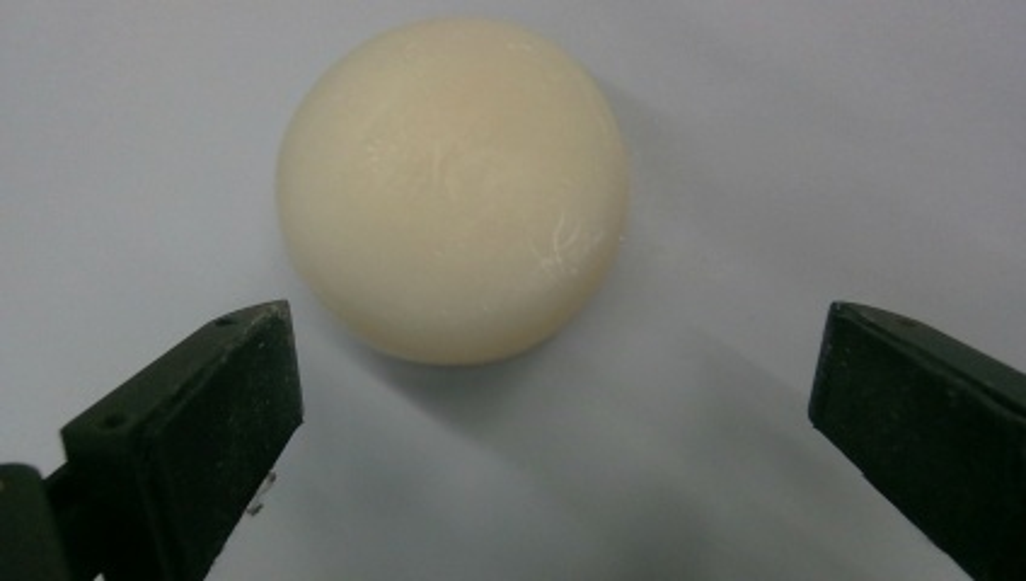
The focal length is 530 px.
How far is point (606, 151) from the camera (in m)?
0.09
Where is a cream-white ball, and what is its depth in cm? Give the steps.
Pixel: (453, 158)
Edge pixels: (279, 191), (627, 191)
Span in pixels = 627 − 279 = 348 px
Real span ≈ 6.3 cm
Depth = focal length × real span ÷ span in pixels = 530 × 6.3 ÷ 348 = 9.6 cm
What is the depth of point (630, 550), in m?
0.11
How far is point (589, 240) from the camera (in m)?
0.09
